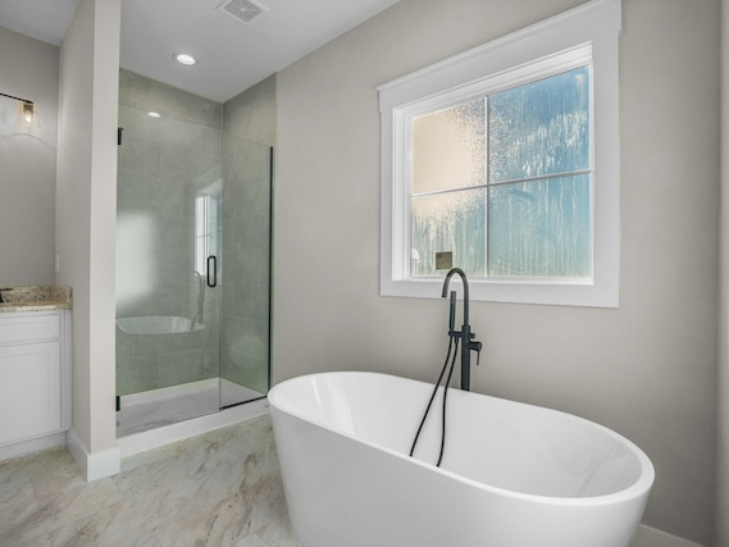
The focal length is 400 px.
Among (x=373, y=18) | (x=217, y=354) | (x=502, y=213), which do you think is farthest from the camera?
(x=217, y=354)

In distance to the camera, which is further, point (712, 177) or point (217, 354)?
point (217, 354)

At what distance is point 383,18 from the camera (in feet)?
7.97

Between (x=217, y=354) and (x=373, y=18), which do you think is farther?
(x=217, y=354)

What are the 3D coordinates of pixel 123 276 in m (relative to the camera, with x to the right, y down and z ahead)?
(-1.49, 0.02, 2.45)

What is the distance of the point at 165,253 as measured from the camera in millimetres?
2677

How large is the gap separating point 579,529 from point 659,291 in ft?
3.15

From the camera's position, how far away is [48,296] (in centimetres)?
268

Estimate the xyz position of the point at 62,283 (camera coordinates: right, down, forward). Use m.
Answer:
(-1.97, 0.07, 2.57)

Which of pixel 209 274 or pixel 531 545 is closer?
pixel 531 545

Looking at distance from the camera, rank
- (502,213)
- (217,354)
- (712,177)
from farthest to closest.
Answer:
(217,354)
(502,213)
(712,177)

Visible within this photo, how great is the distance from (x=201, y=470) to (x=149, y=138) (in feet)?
6.79

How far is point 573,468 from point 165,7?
10.3 ft

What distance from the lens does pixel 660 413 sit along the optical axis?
1.52m

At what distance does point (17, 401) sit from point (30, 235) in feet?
3.67

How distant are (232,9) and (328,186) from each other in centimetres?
119

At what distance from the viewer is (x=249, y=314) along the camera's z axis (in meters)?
3.06

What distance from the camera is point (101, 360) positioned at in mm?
2110

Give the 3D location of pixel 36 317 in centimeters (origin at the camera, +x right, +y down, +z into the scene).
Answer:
(-190, 25, 228)

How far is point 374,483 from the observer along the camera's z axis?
1.25 m

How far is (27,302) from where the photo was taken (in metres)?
2.55

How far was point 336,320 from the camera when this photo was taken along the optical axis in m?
2.67

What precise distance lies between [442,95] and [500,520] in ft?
6.42
